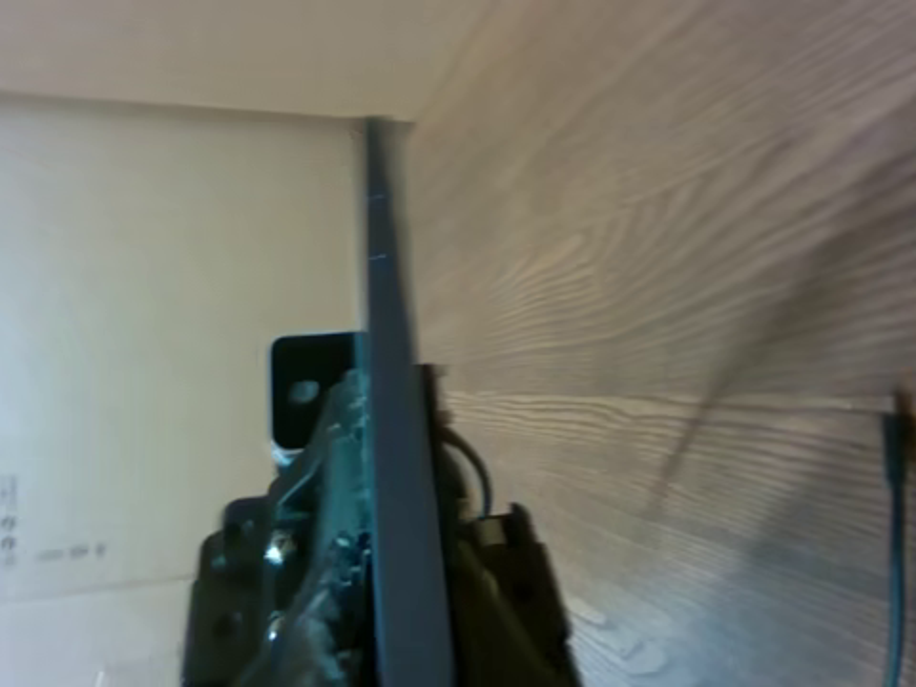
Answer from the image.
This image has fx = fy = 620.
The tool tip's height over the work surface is 224 millimeters.
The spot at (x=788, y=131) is 0 millimeters above the work surface.
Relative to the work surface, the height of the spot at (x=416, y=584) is 230 millimeters.
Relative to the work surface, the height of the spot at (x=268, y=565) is 243 millimeters.
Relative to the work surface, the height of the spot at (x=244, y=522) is 249 millimeters.
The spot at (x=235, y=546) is 252 millimeters above the work surface.
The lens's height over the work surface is 248 millimeters.
